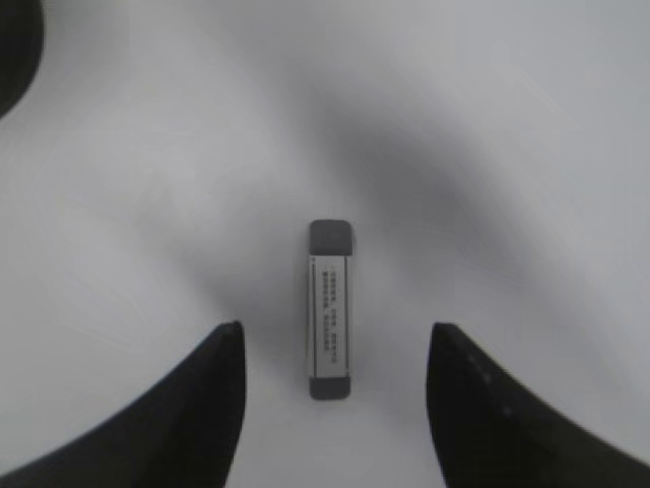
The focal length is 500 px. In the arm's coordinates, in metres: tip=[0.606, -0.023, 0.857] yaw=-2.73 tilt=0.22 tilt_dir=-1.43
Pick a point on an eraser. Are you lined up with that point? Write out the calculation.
Eraser: at (330, 236)
Going straight down, the gripper lands at: (321, 289)
Gap right in the image ≈ 0.004 m
Gap up in the image ≈ 0.019 m
Image right, in the arm's axes = (cos(yaw), sin(yaw)) = (cos(-2.73), sin(-2.73)) = (-0.916, -0.400)
Image up, in the arm's axes = (-sin(yaw), cos(yaw)) = (0.400, -0.916)
Move = gap right × image right + gap up × image up = 0.004 × (-0.916, -0.400) + 0.019 × (0.400, -0.916) = (0.004, -0.019) m
New position = tip + move = (0.606, -0.023) + (0.004, -0.019) = (0.610, -0.042) m
Distance to move = √(0.004² + (-0.019)²) = 0.019 m
Lined up (within 0.02 m)? 0.019 < 0.02, so yes
